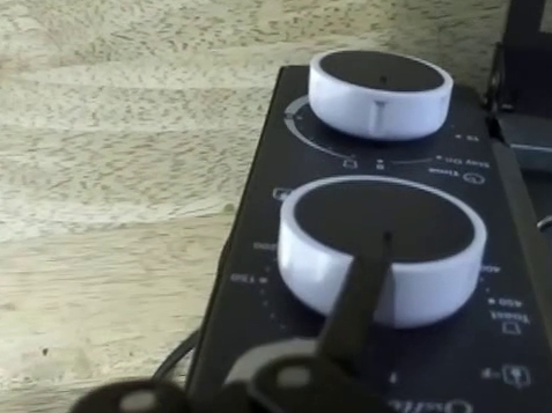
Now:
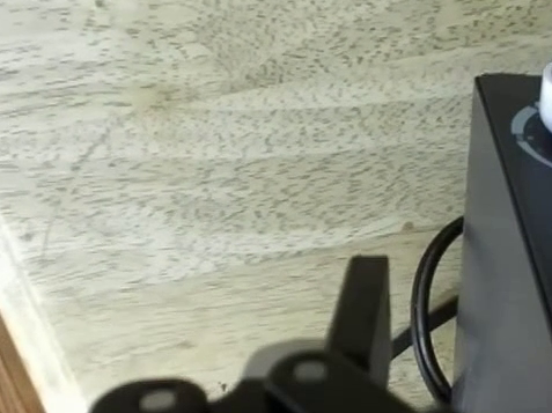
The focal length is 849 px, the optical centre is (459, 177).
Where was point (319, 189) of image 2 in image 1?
[143, 165]
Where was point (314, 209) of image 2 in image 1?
[138, 185]
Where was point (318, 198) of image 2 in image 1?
[142, 174]
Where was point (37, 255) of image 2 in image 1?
out of view
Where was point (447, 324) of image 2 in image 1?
hidden
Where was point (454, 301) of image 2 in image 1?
hidden
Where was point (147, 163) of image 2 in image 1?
out of view
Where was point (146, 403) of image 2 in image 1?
on the gripper
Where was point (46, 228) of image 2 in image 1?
out of view
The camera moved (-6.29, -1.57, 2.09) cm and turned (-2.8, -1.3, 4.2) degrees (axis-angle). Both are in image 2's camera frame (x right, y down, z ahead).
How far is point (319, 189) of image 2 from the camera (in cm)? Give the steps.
In image 1: (143, 165)
Lens distortion: small
With the camera's turn undone = (143, 165) rotated by (2.8, 1.3, -4.2) degrees = (163, 146)
Disparity in x = 163 - 319 = -156 px
Pixels from centre = 163 - 459 = -296 px
Depth = (focal length * move right - pixels from centre * move ahead) / disparity = (849 * (-6.29) - (-296) * 2.09) / (-156) = (-5340.21 - (-618.64)) / (-156) = -4721.57 / (-156) = 30.3 cm
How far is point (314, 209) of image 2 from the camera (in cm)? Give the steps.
In image 1: (138, 185)
Lens distortion: small
With the camera's turn undone = (138, 185) rotated by (2.8, 1.3, -4.2) degrees = (160, 166)
Disparity in x = 160 - 314 = -154 px
Pixels from centre = 160 - 459 = -299 px
Depth = (focal length * move right - pixels from centre * move ahead) / disparity = (849 * (-6.29) - (-299) * 2.09) / (-154) = (-5340.21 - (-624.91)) / (-154) = -4715.3 / (-154) = 30.6 cm
